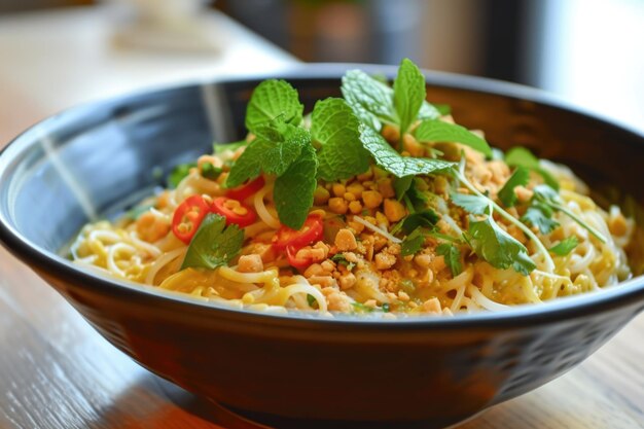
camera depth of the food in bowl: 0.413 meters
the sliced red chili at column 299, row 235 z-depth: 0.409 meters
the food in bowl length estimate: 0.168 meters
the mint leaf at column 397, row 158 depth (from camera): 0.412 meters
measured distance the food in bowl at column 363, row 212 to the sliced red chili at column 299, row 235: 0.021 meters
